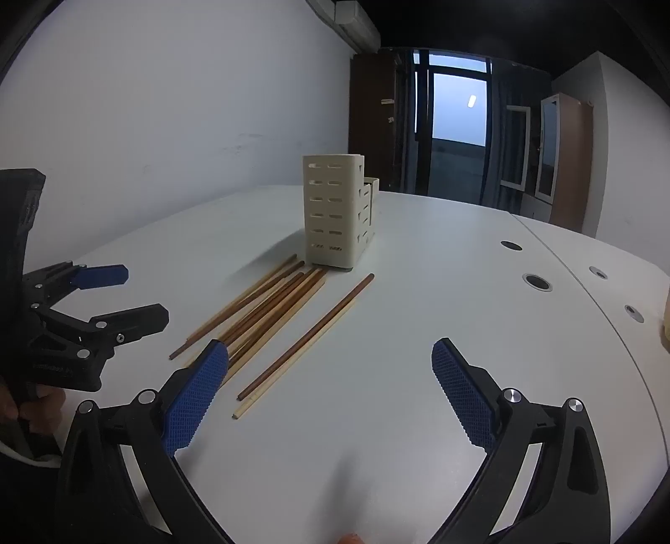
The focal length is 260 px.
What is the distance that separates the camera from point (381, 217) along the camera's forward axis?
2.114 feet

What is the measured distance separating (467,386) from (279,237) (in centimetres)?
48.2

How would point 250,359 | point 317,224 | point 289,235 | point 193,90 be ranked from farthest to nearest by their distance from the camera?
point 193,90
point 289,235
point 317,224
point 250,359

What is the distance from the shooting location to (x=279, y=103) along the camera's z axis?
1180 millimetres

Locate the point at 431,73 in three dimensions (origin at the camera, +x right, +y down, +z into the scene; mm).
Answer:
(1132, -2398, 2177)

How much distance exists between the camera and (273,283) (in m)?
0.338

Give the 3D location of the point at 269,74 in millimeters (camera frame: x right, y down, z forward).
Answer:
(-355, -1071, 1026)

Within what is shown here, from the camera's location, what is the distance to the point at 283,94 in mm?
1188

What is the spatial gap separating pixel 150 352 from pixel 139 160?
2.520 ft

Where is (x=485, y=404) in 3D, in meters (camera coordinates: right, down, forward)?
(0.048, 0.042, 0.065)

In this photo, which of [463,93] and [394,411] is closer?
[394,411]

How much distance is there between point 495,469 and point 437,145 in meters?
3.237

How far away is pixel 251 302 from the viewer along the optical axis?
11.95 inches

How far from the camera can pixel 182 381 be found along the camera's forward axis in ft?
0.243

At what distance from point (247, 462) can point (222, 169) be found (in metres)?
1.124

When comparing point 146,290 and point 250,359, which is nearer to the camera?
point 250,359

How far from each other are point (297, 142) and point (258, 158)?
39.3 centimetres

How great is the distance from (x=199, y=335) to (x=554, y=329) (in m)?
0.438

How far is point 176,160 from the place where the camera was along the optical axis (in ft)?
2.463

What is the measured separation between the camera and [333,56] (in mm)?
1501

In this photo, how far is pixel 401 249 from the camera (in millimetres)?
460

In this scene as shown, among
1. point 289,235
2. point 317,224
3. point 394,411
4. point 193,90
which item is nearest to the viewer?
point 394,411

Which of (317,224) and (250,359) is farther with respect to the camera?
(317,224)
